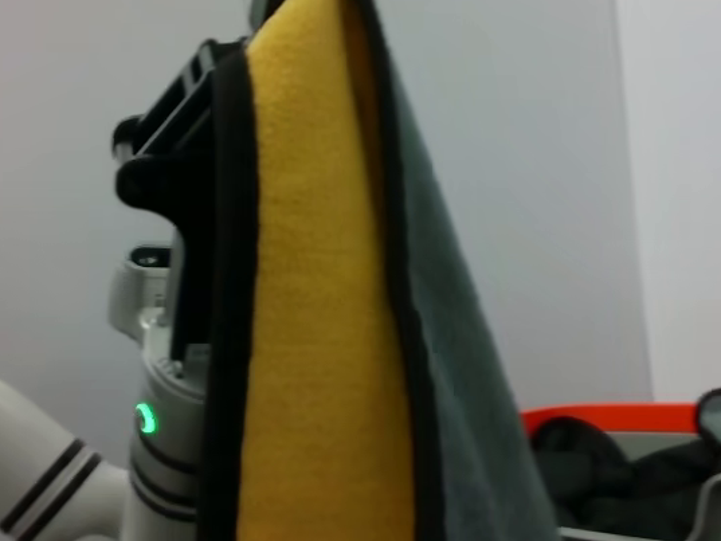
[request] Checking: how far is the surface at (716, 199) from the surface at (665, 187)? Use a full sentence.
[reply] A straight line from the surface at (716, 199) to the surface at (665, 187) would be 5.7 cm long.
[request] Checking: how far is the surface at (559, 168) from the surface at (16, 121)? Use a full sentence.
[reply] A straight line from the surface at (559, 168) to the surface at (16, 121) would be 51.0 cm long.
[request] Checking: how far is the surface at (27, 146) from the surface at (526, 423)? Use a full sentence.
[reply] A straight line from the surface at (27, 146) to the surface at (526, 423) would be 47.7 cm long.
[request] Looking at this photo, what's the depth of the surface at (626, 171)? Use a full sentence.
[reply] The surface at (626, 171) lies at roughly 85.8 cm from the camera.
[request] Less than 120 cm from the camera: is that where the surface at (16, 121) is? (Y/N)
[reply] Y
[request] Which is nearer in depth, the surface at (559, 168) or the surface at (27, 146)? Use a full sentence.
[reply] Weighing the surface at (559, 168) against the surface at (27, 146) for camera distance, the nearer is the surface at (27, 146).
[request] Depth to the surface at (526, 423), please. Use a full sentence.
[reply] The camera's distance to the surface at (526, 423) comes out to 69.5 cm.
